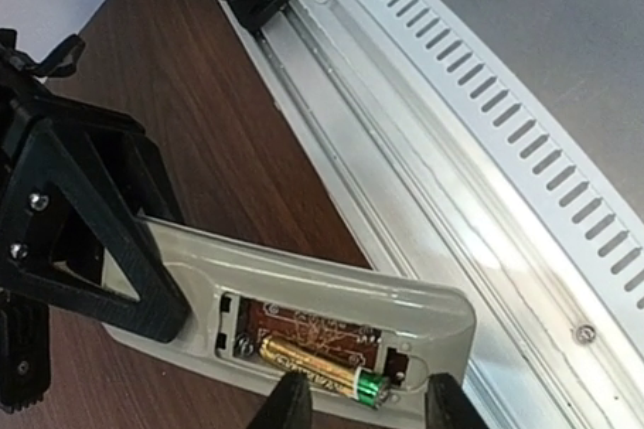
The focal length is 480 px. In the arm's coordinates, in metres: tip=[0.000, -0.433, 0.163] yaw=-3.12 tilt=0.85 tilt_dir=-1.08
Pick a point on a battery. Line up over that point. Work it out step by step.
Battery: at (358, 384)
Where the gripper would land: (504, 334)
Gap right in the picture ≈ -0.018 m
Gap up in the picture ≈ -0.005 m
Picture right, in the arm's axes = (cos(yaw), sin(yaw)) = (cos(-3.12), sin(-3.12)) = (-1.000, -0.022)
Picture up, in the arm's axes = (-sin(yaw), cos(yaw)) = (0.022, -1.000)
Move = gap right * picture right + gap up * picture up = -0.018 * (-1.000, -0.022) + (-0.005) * (0.022, -1.000) = (0.018, 0.005) m
Goal = tip + move = (0.000, -0.433) + (0.018, 0.005) = (0.018, -0.428) m
Distance to move = sqrt(0.018^2 + 0.005^2) = 0.019 m
Lined up before the move (within 0.02 m)? 0.019 < 0.02, so yes
